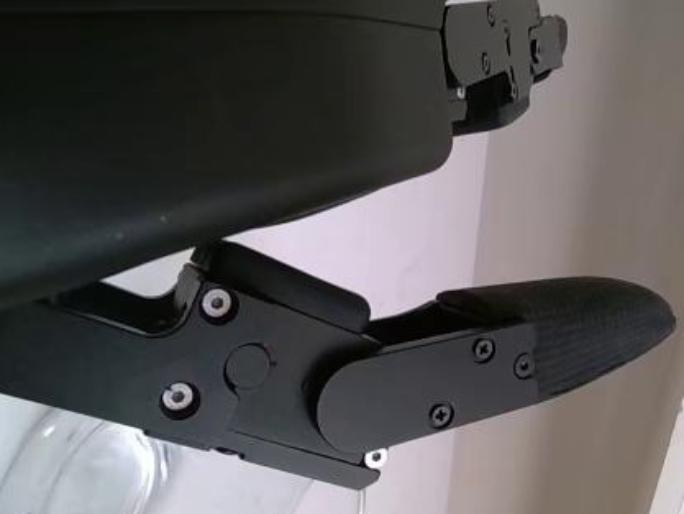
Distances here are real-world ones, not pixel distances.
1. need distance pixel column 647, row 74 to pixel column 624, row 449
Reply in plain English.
approx 14.0 centimetres
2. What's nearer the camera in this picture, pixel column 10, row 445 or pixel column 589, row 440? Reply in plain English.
It looks like pixel column 10, row 445 is nearer.
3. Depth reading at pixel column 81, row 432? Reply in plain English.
The camera is 12.4 centimetres from pixel column 81, row 432.
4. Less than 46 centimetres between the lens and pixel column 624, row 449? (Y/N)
Y
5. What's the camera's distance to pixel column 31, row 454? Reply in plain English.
Looks like 11.9 centimetres.
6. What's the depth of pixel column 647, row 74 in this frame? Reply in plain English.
Roughly 21.9 centimetres.
